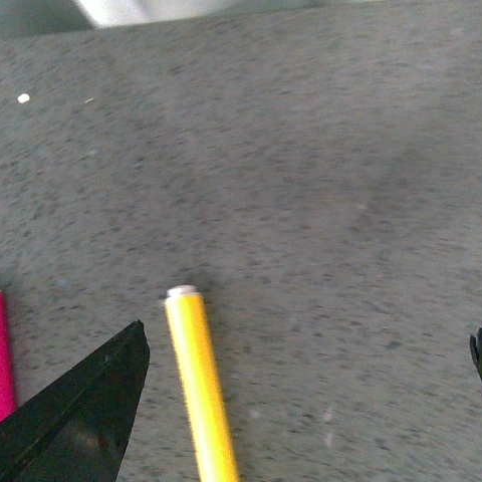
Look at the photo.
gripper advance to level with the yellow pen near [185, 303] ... 0.073 m
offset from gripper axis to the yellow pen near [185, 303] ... left by 0.049 m and down by 0.048 m
